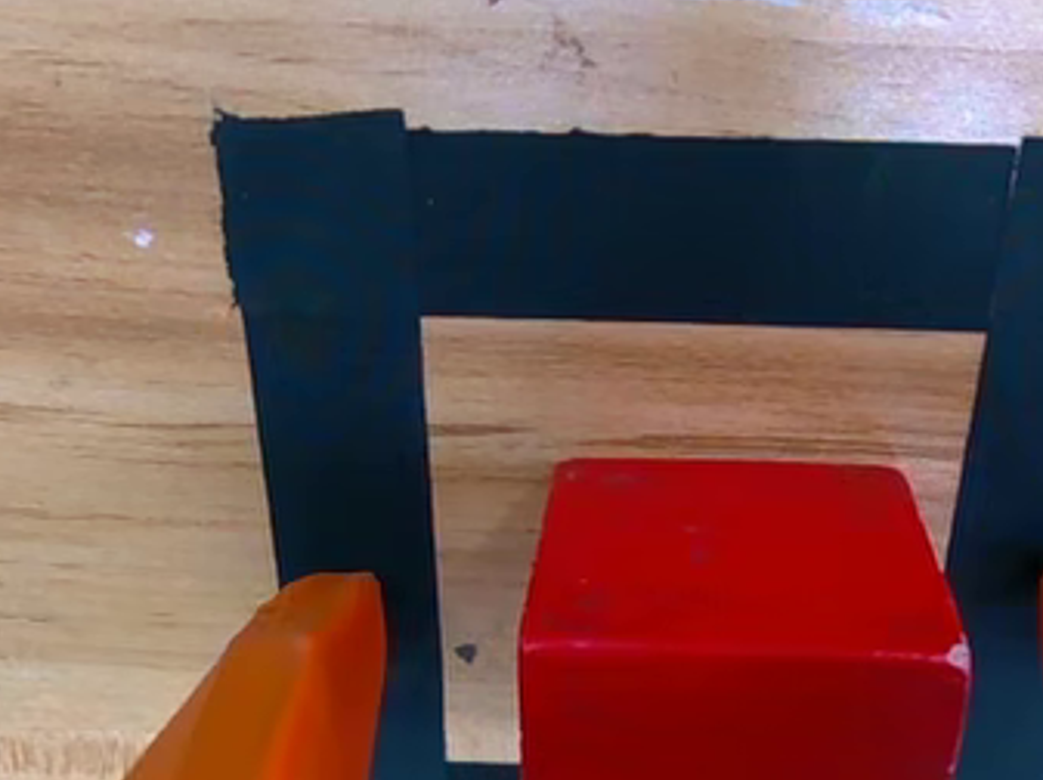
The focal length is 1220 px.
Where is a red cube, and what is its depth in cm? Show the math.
Pixel: (738, 679)
Edges: (521, 697), (964, 697)
Size in the image = 964 − 521 = 443 px
Real size ≈ 3.9 cm
Distance = focal length × real size ÷ size in the image = 1220 × 3.9 ÷ 443 = 10.7 cm
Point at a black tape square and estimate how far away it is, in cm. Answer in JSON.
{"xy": [707, 230], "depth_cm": 12.9}
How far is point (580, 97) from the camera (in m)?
0.12
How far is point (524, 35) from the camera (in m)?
0.12
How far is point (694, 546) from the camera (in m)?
0.12
